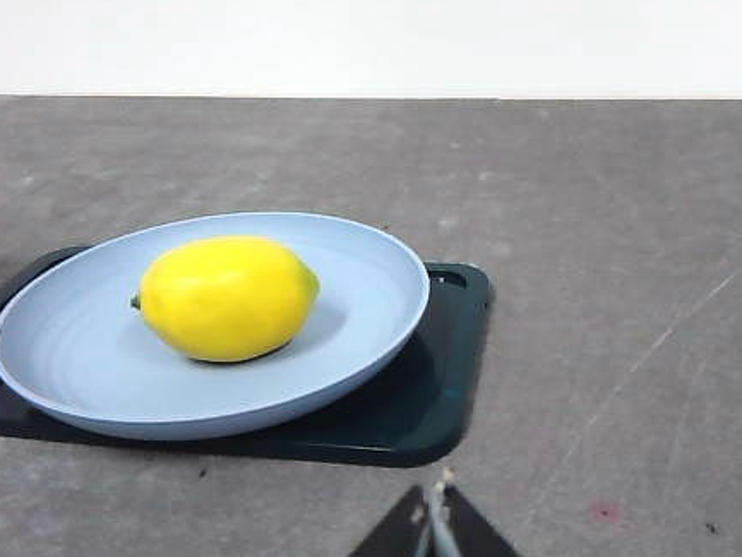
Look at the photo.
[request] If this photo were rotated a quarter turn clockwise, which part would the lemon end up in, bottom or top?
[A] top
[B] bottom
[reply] A
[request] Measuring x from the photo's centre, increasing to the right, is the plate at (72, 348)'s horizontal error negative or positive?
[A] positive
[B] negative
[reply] B
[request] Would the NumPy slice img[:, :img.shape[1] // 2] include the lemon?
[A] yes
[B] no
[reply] A
